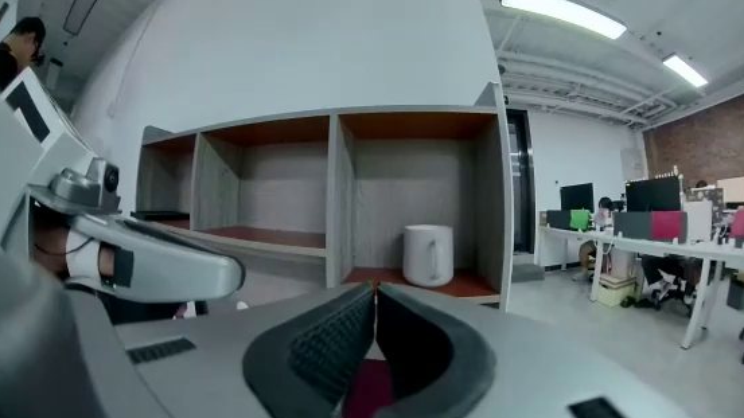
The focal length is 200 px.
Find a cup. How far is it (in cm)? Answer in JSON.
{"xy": [428, 256], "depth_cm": 29.4}
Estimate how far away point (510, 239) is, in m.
0.251
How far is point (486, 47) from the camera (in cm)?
40.9
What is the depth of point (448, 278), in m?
0.299
